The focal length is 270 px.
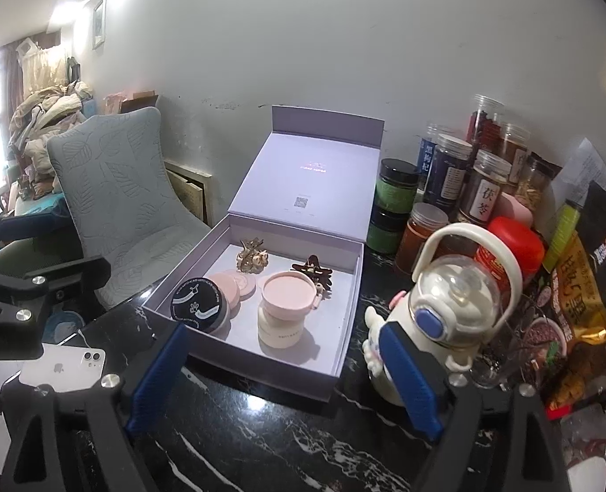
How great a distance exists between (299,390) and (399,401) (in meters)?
0.107

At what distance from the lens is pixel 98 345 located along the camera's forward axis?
0.259 m

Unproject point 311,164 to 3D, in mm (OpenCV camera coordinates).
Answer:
(17, -147, 473)

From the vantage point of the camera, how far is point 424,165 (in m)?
0.447

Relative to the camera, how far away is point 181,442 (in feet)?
0.639

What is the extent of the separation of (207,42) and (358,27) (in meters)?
0.518

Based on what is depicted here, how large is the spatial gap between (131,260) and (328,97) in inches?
29.24

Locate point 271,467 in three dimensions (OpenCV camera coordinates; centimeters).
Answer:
(-2.5, 20.7, 19.0)

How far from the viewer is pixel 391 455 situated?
0.205 meters

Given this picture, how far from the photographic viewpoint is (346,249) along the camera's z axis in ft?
1.340

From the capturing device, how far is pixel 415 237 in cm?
38.5

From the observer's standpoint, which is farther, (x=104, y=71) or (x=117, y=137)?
(x=104, y=71)

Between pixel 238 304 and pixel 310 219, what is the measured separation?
0.168 metres

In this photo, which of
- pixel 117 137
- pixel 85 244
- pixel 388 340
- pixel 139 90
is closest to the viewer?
pixel 388 340

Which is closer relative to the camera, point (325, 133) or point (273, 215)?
point (273, 215)

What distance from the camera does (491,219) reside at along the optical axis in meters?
0.345

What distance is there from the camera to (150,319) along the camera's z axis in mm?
266

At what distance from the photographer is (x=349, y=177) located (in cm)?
45.3

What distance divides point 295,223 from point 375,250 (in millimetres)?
166

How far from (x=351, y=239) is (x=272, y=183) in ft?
0.545

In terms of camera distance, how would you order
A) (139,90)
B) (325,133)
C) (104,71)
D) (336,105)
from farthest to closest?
(104,71), (139,90), (336,105), (325,133)

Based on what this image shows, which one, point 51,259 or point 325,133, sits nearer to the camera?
point 325,133

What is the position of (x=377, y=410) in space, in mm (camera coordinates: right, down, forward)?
(84, 178, 249)
